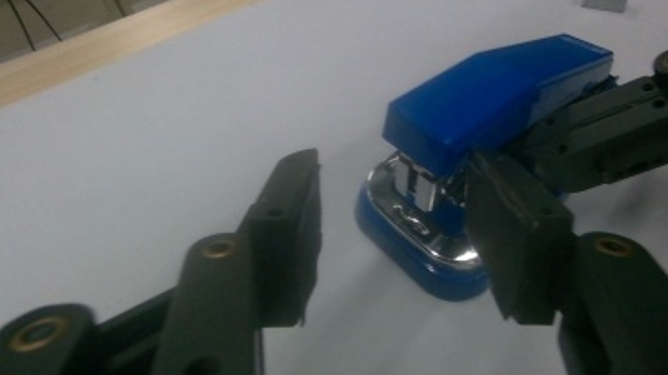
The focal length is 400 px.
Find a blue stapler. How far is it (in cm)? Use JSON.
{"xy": [474, 106], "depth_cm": 10.9}
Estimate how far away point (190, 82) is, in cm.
22.0
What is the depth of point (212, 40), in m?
0.248
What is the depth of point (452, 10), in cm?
25.6
